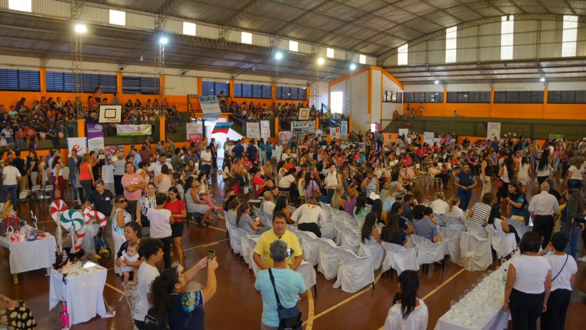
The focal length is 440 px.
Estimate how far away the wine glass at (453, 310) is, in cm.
432.4
